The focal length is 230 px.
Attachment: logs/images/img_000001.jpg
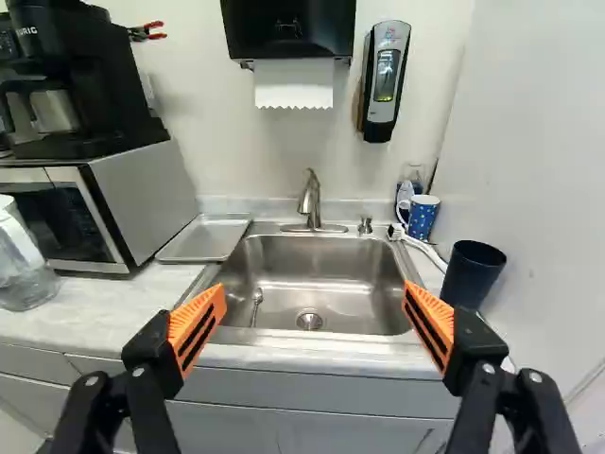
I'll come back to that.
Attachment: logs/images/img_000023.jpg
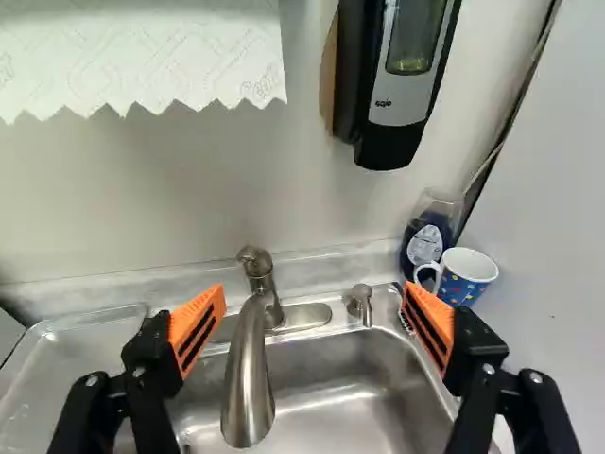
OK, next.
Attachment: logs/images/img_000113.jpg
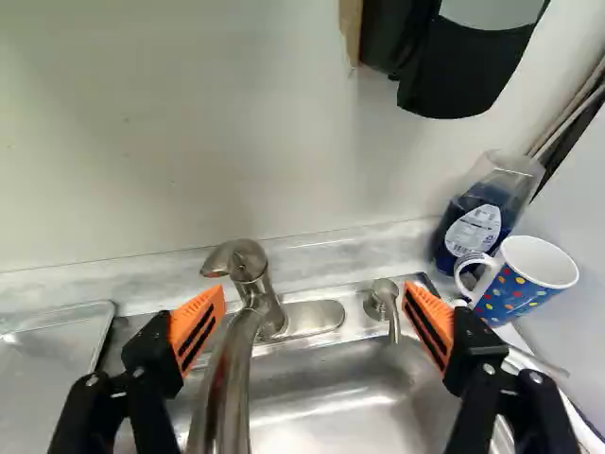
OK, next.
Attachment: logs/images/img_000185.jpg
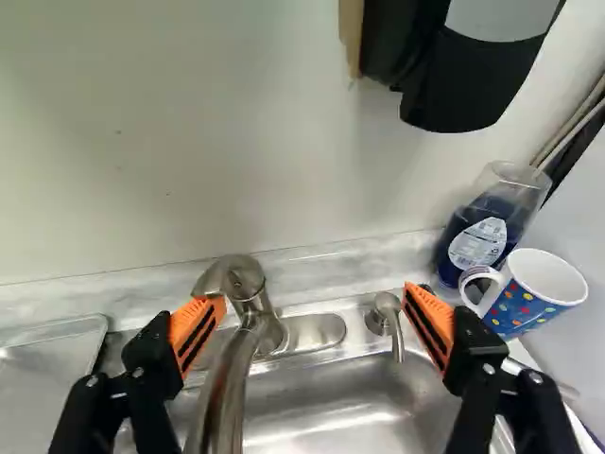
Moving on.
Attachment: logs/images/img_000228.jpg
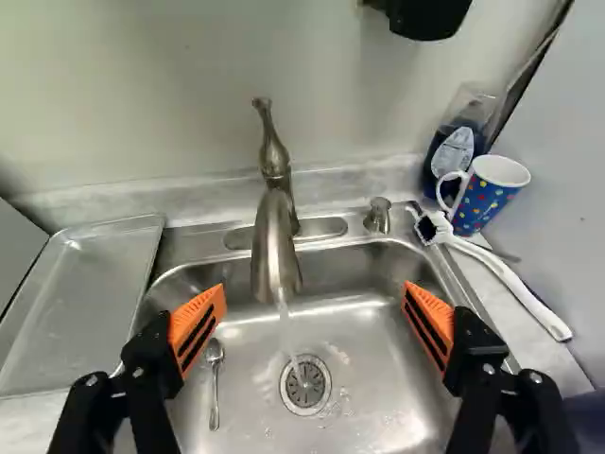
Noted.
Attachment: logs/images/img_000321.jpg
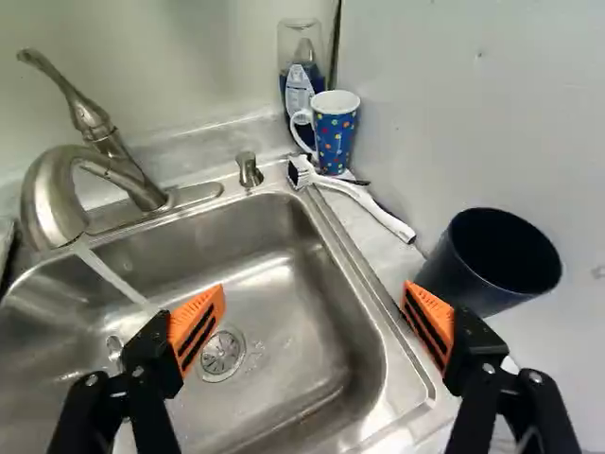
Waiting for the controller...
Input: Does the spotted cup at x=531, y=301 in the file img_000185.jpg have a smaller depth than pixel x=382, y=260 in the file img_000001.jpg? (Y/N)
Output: Y
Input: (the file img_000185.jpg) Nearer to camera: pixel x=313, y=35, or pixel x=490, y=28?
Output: pixel x=490, y=28
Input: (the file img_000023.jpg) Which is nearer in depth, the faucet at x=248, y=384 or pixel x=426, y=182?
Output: faucet at x=248, y=384
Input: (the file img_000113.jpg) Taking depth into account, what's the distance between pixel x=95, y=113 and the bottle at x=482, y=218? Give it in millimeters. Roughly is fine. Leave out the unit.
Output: 479
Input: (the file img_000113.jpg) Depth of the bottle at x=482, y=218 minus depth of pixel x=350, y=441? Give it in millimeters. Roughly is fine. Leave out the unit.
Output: -111
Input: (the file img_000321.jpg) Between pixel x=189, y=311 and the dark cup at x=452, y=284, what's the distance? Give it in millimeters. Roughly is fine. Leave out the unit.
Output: 211
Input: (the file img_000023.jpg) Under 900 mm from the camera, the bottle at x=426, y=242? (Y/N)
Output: Y
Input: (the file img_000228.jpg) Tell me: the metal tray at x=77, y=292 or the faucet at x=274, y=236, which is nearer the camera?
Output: faucet
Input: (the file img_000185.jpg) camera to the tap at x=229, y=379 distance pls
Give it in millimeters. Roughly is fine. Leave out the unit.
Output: 161
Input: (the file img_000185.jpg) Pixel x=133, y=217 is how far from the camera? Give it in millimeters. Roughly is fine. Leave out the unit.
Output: 293
